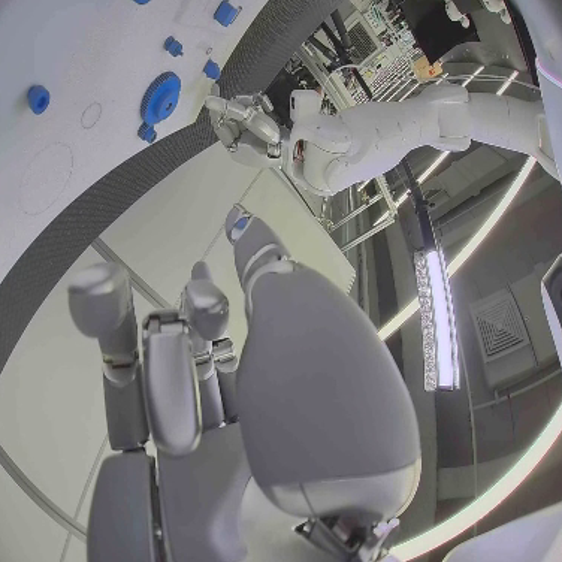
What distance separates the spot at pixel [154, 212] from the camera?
3.0 feet.
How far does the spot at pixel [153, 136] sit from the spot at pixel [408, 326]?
8.9 feet.
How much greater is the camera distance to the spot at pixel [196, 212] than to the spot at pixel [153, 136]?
2.9 feet.
